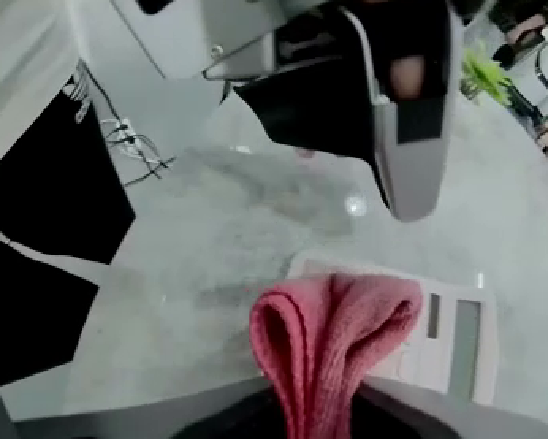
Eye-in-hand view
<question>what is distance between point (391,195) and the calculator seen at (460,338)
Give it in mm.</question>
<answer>Somewhere around 112 mm.</answer>
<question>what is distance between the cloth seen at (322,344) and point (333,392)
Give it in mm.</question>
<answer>Somewhere around 18 mm.</answer>
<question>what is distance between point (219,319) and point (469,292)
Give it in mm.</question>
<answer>Somewhere around 168 mm.</answer>
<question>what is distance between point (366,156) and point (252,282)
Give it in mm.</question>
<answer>Somewhere around 96 mm.</answer>
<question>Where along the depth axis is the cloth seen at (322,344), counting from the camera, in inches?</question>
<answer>Maybe 3.1 in.</answer>
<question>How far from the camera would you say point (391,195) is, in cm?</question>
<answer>Its depth is about 10.4 cm.</answer>
